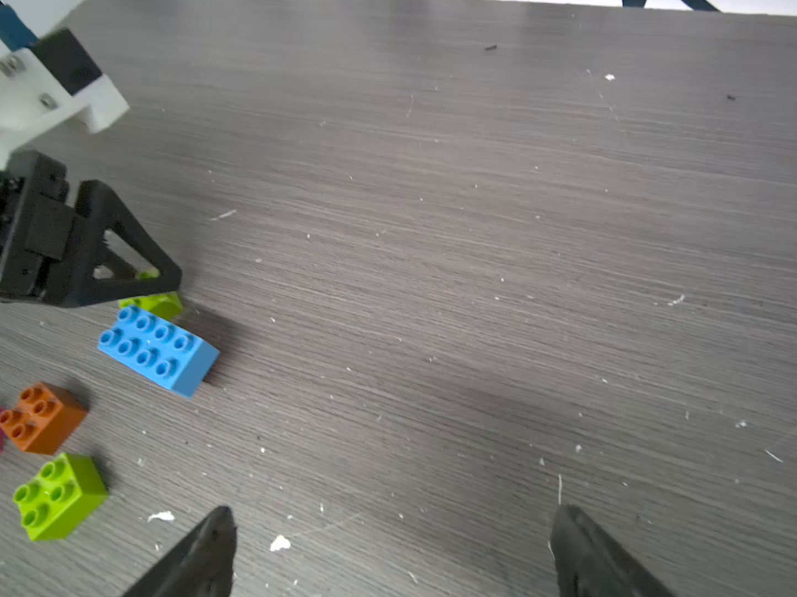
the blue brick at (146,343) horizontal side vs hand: left
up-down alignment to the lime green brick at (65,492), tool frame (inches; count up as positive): -3.6
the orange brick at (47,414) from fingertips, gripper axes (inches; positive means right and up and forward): -9.1, -2.8, 4.7
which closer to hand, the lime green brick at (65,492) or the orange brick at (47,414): lime green brick
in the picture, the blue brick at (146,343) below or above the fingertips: above
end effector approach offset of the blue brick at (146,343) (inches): 5.1
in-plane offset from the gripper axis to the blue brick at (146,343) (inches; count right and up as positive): -6.3, -1.1
